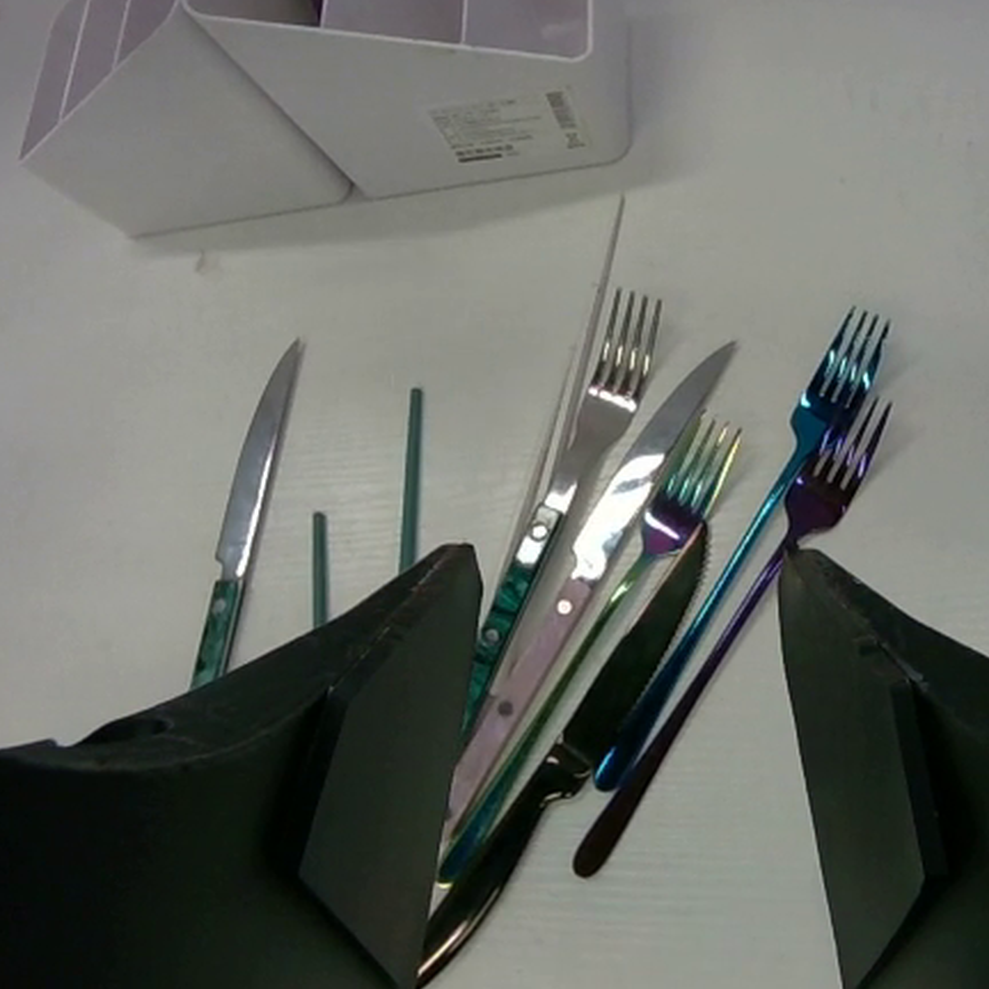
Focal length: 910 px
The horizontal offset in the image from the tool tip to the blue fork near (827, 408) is 8.1 cm right.
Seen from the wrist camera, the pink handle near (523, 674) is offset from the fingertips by 4.1 cm left.
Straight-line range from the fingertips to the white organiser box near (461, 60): 28.5 cm.
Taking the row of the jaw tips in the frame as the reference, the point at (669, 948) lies below it.
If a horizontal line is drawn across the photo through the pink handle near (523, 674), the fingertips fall above it.
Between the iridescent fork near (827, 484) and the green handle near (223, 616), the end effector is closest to the iridescent fork.
